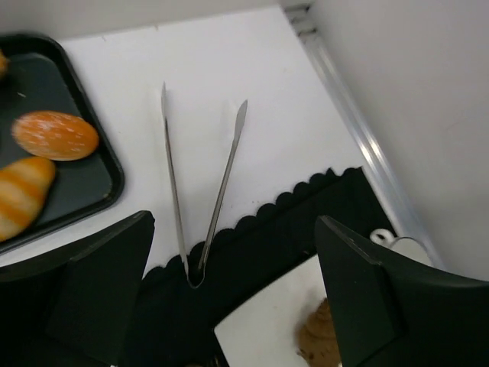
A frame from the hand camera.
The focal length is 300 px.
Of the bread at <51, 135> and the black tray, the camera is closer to the bread.
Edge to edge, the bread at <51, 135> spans 54 mm.
